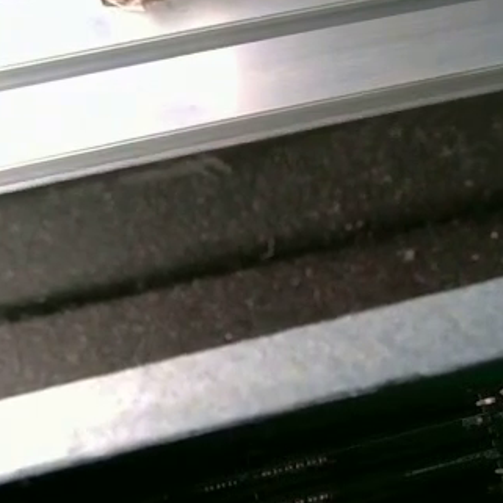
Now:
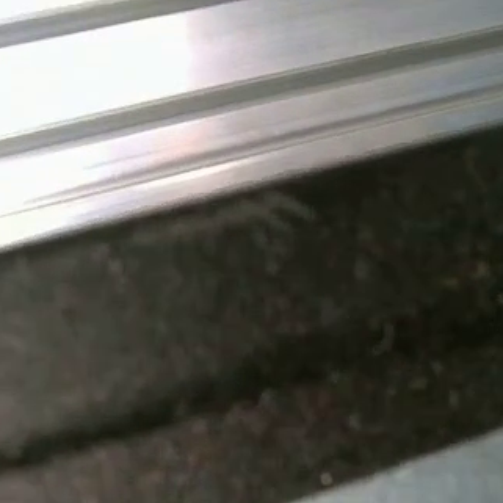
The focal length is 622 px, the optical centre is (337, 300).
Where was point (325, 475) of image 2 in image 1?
[228, 334]
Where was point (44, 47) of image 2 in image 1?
[119, 75]
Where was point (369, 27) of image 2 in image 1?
[410, 58]
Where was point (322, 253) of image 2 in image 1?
[233, 193]
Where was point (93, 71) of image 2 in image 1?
[159, 96]
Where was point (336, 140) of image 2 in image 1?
hidden
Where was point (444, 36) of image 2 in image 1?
[481, 67]
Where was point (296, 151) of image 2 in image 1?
hidden
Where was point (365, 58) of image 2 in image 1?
[406, 87]
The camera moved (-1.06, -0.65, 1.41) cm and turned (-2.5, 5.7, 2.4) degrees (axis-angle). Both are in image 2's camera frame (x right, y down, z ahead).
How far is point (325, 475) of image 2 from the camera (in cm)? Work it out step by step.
Same point in image 1: (228, 334)
Lens distortion: small
With the camera's turn undone = (228, 334) rotated by (2.5, -5.7, -2.4) degrees = (164, 313)
Disparity in y = 313 − 475 = -162 px
Pixels from centre = 313 − 300 = 13 px
Depth = (focal length × move down − pixels from centre × move ahead) / disparity = (622 × (-0.65) − 13 × 1.41) / (-162) = (-404.3 − 18.33) / (-162) = -422.63 / (-162) = 2.6 cm
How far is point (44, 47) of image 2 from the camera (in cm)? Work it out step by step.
Same point in image 1: (119, 75)
Lens distortion: small
With the camera's turn undone = (119, 75) rotated by (2.5, -5.7, -2.4) degrees = (32, 45)
Disparity in x = 32 − 44 = -12 px
Pixels from centre = 32 − 337 = -305 px
Depth = (focal length × move right − pixels from centre × move ahead) / disparity = (622 × (-1.06) − (-305) × 1.41) / (-12) = (-659.32 − (-430.05)) / (-12) = -229.27 / (-12) = 19.1 cm
